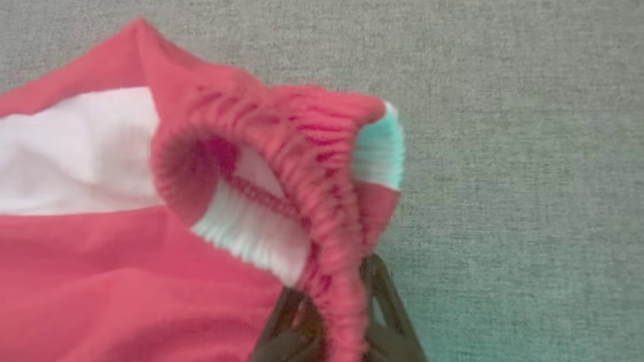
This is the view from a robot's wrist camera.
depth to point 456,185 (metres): 0.149
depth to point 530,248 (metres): 0.138
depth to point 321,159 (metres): 0.084
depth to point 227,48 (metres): 0.183
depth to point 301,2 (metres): 0.186
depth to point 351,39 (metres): 0.175
